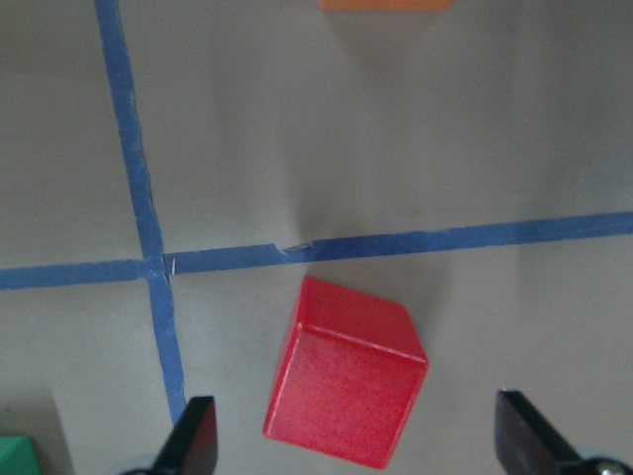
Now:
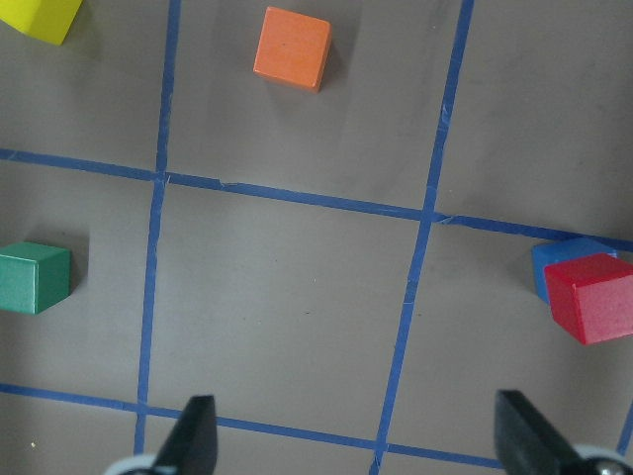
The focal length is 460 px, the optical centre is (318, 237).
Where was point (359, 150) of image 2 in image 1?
[558, 112]
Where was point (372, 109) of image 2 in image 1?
[574, 13]
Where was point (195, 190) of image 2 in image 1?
[231, 276]
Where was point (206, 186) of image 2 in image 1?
[250, 263]
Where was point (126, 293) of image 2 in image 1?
out of view
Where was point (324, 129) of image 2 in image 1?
[475, 84]
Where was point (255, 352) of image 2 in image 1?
out of view
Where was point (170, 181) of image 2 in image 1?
[178, 270]
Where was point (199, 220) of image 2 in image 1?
[252, 330]
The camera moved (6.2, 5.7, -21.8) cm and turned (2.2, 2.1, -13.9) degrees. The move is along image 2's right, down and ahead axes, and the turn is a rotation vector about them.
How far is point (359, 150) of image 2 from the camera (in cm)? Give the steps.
Match in image 1: (558, 112)
Lens distortion: small
With the camera's turn undone = (558, 112) rotated by (-2.2, -2.1, 13.9) degrees = (556, 190)
Parallax in x = 556 - 359 = 197 px
Pixels from centre = 556 - 318 = 238 px
Depth = (focal length * move right - pixels from centre * move ahead) / parallax = (460 * 6.2 - 238 * (-21.8)) / 197 = (2852 - (-5188.4)) / 197 = 8040.4 / 197 = 40.8 cm
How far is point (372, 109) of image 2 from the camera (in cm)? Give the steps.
Match in image 1: (574, 13)
Lens distortion: small
With the camera's turn undone = (574, 13) rotated by (-2.2, -2.1, 13.9) degrees = (591, 102)
Parallax in x = 591 - 372 = 219 px
Pixels from centre = 591 - 318 = 273 px
Depth = (focal length * move right - pixels from centre * move ahead) / parallax = (460 * 6.2 - 273 * (-21.8)) / 219 = (2852 - (-5951.4)) / 219 = 8803.4 / 219 = 40.2 cm
